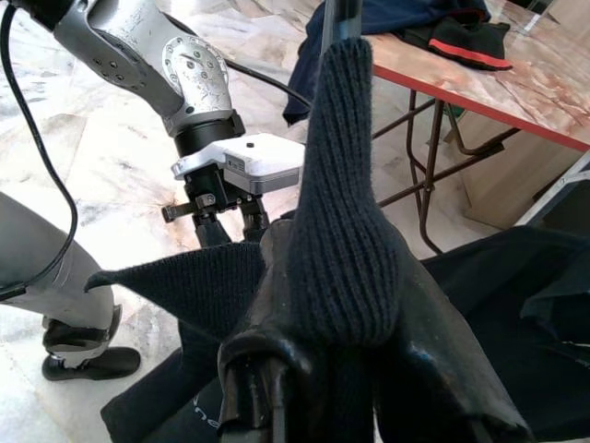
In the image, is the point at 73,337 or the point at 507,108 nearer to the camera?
the point at 73,337

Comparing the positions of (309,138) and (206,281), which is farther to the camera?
(206,281)

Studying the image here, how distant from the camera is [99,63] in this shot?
0.818ft

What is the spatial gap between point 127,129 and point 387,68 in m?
0.820

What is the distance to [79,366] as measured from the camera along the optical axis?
72.8 centimetres

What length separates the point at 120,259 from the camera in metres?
0.890

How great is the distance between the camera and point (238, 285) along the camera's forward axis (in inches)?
4.09

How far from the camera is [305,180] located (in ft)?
0.202

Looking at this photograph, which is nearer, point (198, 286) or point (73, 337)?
point (198, 286)

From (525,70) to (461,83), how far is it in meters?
0.247

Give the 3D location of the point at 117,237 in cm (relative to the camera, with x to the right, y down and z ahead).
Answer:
(-44.2, 5.3, 91.5)

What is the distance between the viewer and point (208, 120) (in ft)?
0.883

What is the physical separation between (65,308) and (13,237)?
12.8 centimetres

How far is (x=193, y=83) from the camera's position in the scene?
0.860ft

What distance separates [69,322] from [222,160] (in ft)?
1.217

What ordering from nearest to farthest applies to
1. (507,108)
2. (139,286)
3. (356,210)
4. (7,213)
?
(356,210), (139,286), (7,213), (507,108)

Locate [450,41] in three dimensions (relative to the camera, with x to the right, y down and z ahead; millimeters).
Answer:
(277, -312, 656)

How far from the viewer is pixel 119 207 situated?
3.141ft

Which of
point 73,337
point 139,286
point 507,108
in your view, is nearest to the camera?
point 139,286

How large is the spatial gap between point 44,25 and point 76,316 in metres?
0.336

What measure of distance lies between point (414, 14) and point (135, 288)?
738mm

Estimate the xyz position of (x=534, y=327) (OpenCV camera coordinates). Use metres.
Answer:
(0.361, 0.167, 0.555)

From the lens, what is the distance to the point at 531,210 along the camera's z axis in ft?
2.070
